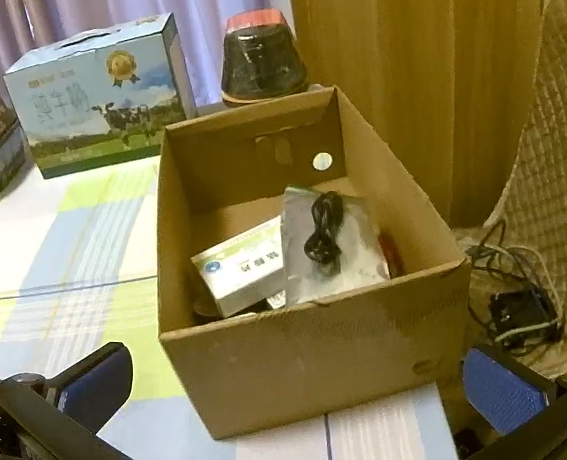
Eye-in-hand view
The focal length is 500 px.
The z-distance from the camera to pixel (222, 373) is 34.3 cm.
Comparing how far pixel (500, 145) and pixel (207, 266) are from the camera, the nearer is pixel (207, 266).
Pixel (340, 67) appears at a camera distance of 90.1 cm.
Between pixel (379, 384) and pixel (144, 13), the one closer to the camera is pixel (379, 384).
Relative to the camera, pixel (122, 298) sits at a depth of 54.7 cm.
